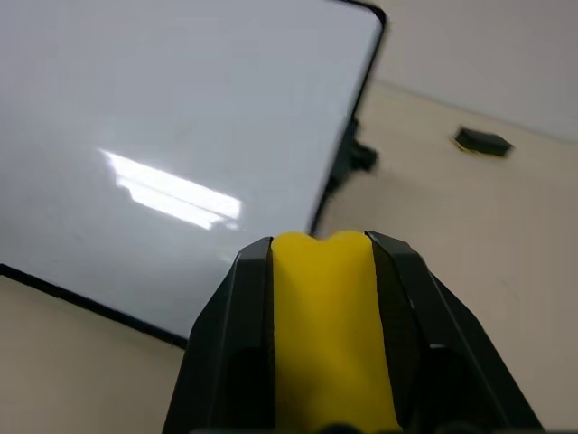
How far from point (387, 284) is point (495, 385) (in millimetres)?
28

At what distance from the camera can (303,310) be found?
0.274ft

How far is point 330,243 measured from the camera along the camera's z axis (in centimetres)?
9.7

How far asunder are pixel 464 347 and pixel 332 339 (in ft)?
0.092

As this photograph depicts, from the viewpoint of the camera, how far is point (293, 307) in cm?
8.4

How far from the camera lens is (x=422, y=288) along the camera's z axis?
70mm

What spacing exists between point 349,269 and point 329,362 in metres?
0.024

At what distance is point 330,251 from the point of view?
0.095 meters

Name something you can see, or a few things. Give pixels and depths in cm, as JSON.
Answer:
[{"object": "eraser", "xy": [330, 325], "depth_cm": 8.2}]

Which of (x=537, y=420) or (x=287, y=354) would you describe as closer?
(x=537, y=420)

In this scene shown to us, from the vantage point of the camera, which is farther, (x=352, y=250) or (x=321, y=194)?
(x=321, y=194)

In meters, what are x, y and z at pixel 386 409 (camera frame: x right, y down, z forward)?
(0.021, 0.039, 0.072)

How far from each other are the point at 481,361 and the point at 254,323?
4.0 cm

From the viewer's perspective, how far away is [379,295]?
8.6 cm

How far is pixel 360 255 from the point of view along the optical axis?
94 mm

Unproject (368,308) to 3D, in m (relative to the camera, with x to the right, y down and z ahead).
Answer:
(0.020, 0.022, 0.085)

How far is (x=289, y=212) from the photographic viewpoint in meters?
0.158
